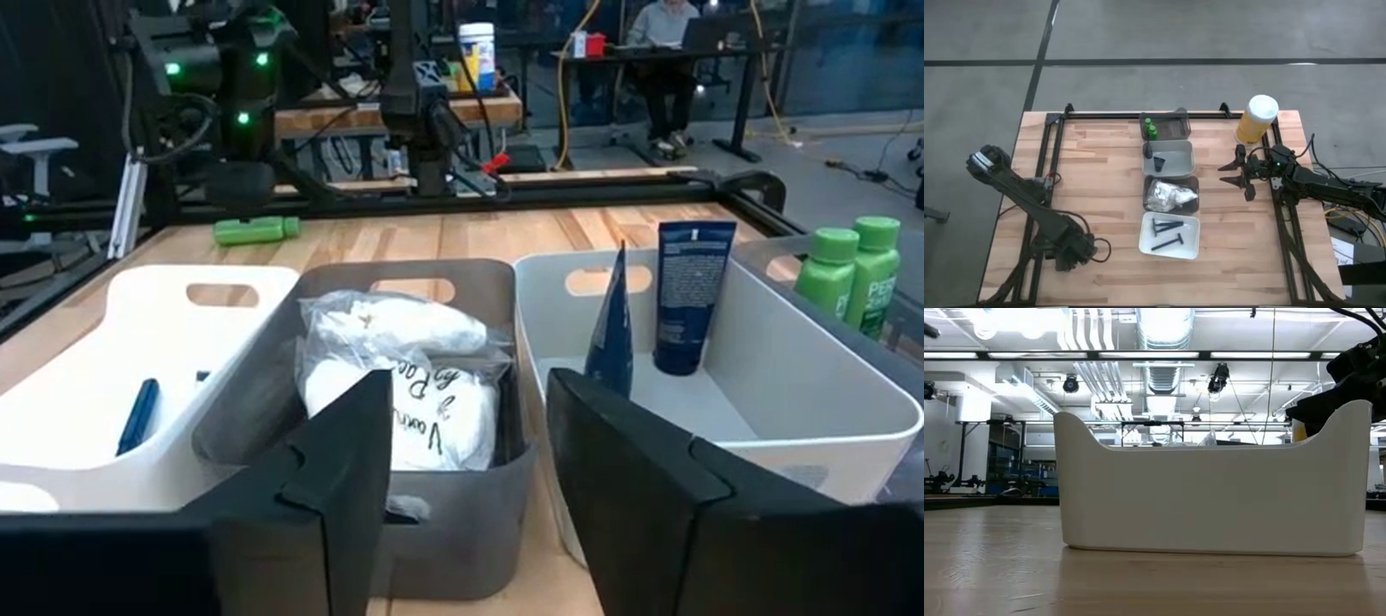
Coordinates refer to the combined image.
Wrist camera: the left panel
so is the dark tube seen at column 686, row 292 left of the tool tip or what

no

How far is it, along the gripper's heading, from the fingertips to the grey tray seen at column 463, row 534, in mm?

around 69 mm

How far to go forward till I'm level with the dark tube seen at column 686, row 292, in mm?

around 233 mm

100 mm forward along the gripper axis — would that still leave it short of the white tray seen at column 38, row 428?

yes

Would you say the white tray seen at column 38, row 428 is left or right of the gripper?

left

